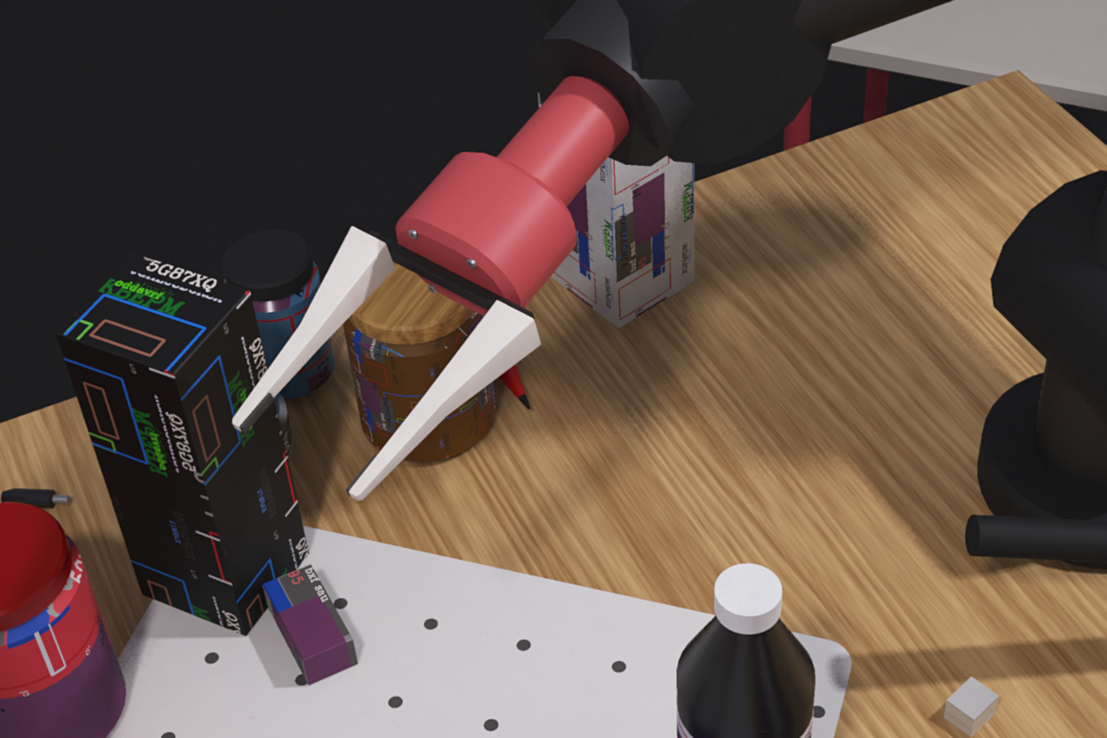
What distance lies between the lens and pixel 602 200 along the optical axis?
47.24 inches

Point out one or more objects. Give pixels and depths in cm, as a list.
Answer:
- bottle (745,666): 84.6 cm
- box (310,624): 107.0 cm

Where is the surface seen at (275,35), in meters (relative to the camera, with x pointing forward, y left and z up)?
(2.817, 0.419, 0.502)

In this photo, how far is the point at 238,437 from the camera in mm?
1021

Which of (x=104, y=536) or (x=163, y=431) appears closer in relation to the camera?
(x=163, y=431)

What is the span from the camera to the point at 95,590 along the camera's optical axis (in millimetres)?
1128

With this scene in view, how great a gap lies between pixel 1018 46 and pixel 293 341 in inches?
49.54

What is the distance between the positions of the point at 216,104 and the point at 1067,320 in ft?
6.177

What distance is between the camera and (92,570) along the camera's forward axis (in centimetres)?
114.0

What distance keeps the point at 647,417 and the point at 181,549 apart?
1.037ft

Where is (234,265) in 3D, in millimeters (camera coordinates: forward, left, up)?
(1178, 201, 65)

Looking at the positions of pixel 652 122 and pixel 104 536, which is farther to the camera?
pixel 104 536

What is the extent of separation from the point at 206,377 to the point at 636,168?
34.3 centimetres

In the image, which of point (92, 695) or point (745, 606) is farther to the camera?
point (92, 695)

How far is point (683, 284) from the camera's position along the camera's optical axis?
50.81 inches

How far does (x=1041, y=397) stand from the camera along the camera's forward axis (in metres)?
1.101

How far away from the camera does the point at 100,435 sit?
1.020 metres

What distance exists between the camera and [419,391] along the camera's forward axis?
113.8cm
